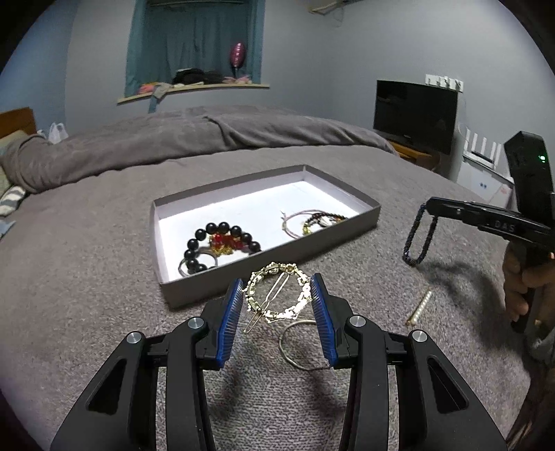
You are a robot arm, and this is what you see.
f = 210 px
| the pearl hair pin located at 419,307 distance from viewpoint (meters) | 0.167 |
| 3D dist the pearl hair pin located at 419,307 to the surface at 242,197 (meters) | 0.311 |
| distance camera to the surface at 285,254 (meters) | 0.213 |
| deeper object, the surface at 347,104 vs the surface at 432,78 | surface at 347,104 |
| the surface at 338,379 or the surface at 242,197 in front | surface at 338,379 |
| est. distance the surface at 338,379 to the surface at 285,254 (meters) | 0.128 |
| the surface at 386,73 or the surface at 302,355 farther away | surface at 386,73 |
